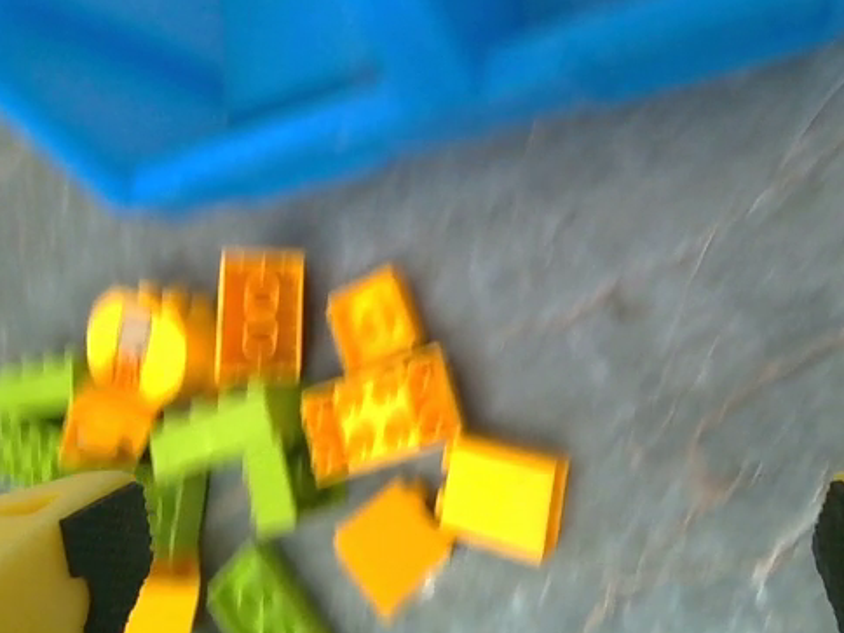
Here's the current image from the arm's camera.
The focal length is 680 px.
Dragging the green lego near (x=27, y=389) to the left in the image: away from the centre or toward the centre?
Options: away from the centre | toward the centre
away from the centre
Would pulling the green lego near (x=27, y=389) toward the large orange lego near (x=372, y=313) mean dragging it to the right in the image?
Options: yes | no
yes
If the blue bin near (x=213, y=16) were shoved to the right across the picture, would it head toward the edge or the middle?
Options: the middle | the edge
the middle
